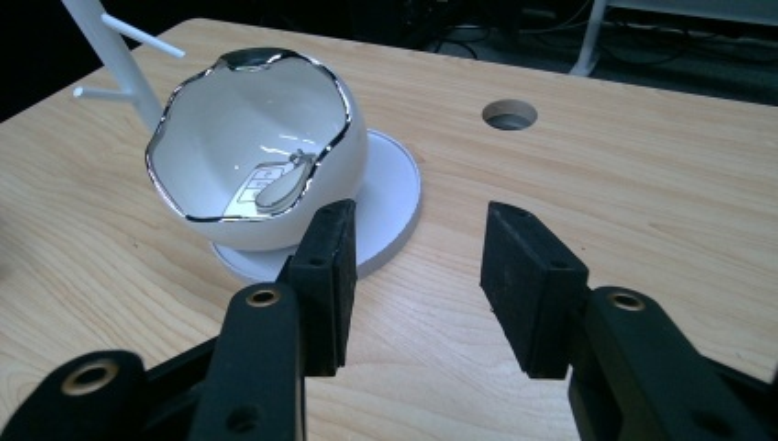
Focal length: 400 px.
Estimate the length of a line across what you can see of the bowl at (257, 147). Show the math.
Actual span ≈ 12.5 cm
Edges: (176, 214), (342, 80)
Span in the image = √((342 - 176)² + (214 - 80)²) = 213 px
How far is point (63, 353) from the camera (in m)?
0.260
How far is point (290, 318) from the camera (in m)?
0.065
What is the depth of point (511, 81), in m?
0.406
